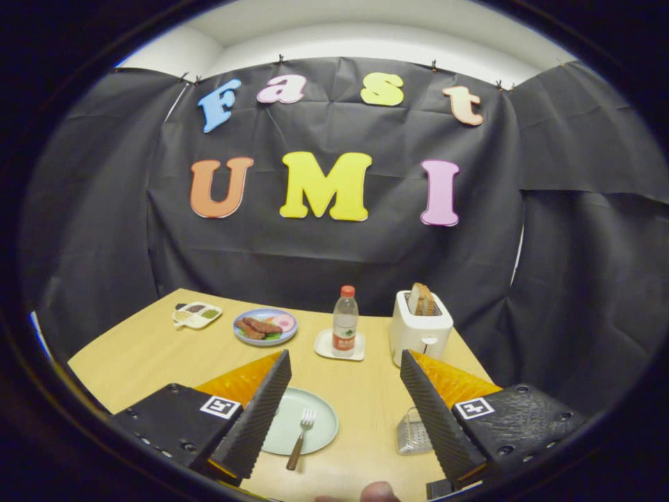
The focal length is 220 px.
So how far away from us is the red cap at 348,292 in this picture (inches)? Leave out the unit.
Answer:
19.4
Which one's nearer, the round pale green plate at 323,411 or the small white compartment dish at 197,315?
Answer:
round pale green plate
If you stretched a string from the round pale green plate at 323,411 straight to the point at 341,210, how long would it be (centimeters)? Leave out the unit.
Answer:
76.3
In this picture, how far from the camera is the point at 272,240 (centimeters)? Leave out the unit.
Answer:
89.4
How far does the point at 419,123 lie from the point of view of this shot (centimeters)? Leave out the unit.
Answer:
77.2
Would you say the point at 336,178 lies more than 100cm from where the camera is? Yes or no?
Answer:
No
